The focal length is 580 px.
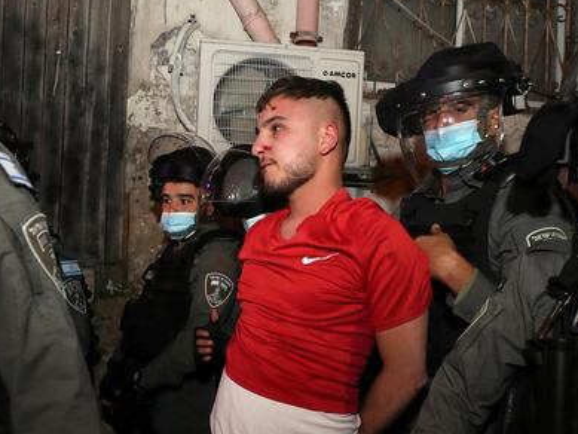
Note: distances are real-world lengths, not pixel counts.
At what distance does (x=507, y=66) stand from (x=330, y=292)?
5.80ft

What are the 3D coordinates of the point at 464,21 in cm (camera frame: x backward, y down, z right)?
(-587, -186, 167)

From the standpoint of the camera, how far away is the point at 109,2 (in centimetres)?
499

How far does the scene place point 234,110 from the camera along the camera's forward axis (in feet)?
15.2

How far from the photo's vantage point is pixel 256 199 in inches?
134

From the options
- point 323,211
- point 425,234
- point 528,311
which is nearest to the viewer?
point 528,311

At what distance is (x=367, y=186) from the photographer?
4.90m

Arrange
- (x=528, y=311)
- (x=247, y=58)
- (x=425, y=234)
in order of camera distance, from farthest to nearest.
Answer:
(x=247, y=58), (x=425, y=234), (x=528, y=311)

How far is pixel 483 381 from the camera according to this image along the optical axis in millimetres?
2026

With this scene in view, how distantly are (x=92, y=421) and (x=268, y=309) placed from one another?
1.11m

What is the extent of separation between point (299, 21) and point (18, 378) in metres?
4.51

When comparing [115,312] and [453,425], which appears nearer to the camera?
[453,425]

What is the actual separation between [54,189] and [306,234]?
10.7 ft

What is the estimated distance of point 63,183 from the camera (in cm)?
487

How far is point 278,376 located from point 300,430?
215mm

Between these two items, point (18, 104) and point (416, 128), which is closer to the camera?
point (416, 128)

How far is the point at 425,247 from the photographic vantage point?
2.69 metres

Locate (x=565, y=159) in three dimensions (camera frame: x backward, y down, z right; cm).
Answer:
(-211, -19, 96)

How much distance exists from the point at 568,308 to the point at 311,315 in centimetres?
87

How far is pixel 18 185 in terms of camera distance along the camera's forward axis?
4.66 ft

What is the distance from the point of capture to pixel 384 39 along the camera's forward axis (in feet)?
18.7

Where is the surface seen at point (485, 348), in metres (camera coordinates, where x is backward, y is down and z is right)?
(-2.04, 0.46, 0.68)

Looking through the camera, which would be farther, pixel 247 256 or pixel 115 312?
pixel 115 312
